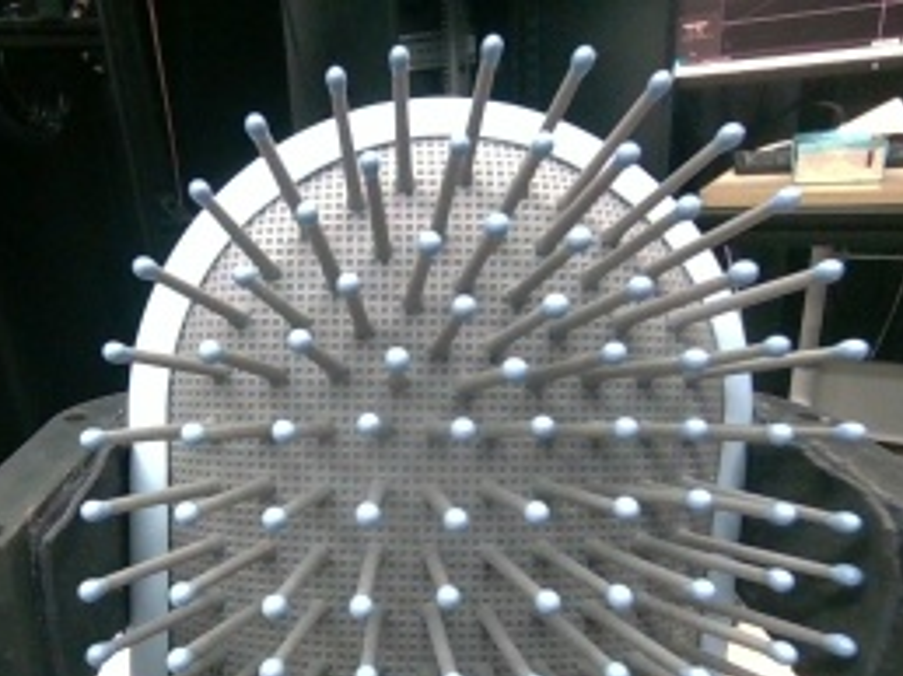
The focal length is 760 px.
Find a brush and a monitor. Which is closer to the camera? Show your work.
Brush: pixel (435, 436), depth ~ 8.9 cm
Monitor: pixel (743, 40), depth ~ 123.0 cm
Compare the depths: 8.9 < 123.0
Closer: brush
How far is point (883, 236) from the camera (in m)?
0.804
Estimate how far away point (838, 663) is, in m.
0.081
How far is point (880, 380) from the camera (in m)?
1.390
